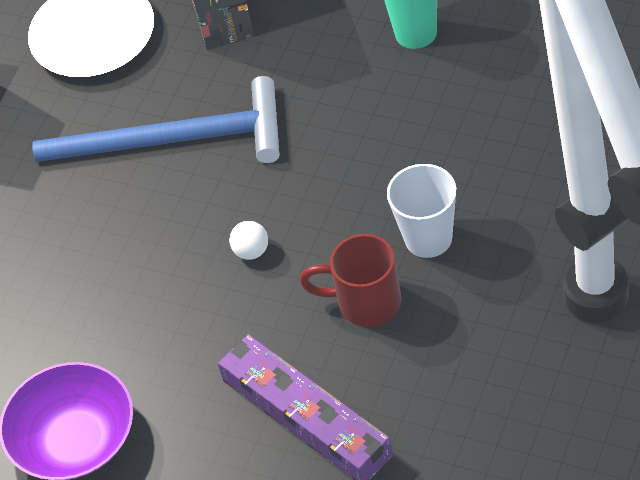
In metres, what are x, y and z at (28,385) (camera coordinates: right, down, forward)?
(-0.309, 0.154, 2.157)

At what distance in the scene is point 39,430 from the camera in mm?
2157

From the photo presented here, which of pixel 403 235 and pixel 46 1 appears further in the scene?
pixel 46 1

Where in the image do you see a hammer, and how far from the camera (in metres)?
[179,131], 2.354 metres

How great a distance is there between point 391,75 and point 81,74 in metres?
0.372

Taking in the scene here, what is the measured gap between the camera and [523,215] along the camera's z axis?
2246 mm

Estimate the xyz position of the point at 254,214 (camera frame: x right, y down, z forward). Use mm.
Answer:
(-74, -29, 2296)

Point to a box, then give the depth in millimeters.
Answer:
[306, 409], 2090 millimeters

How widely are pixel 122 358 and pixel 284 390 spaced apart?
0.669 ft

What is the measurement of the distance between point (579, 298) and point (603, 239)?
0.322ft

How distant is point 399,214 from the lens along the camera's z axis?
216.2cm

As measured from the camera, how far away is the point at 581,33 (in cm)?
176.0

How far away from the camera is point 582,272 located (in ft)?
6.911

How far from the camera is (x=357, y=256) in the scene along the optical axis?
219.1 cm

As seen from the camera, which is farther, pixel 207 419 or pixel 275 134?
pixel 275 134

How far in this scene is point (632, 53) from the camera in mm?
2362

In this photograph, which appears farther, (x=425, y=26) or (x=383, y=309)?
(x=425, y=26)

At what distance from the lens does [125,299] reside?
7.381 ft

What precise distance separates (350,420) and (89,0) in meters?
0.724
